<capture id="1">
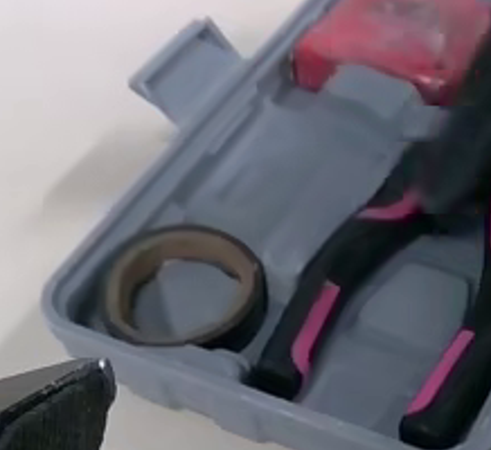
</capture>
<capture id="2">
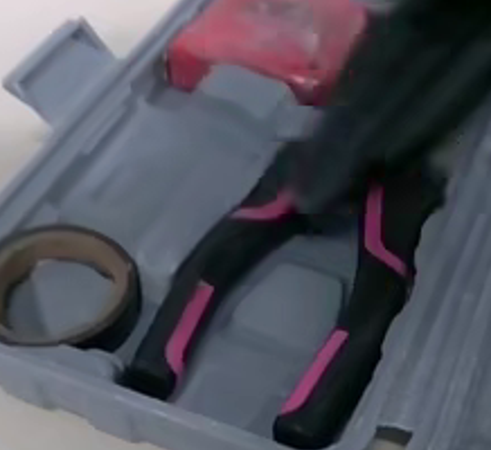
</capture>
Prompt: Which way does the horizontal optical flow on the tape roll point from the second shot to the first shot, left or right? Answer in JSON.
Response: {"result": "right"}

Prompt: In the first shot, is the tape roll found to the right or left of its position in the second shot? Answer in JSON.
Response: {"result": "right"}

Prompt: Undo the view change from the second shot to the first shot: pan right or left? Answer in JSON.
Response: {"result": "right"}

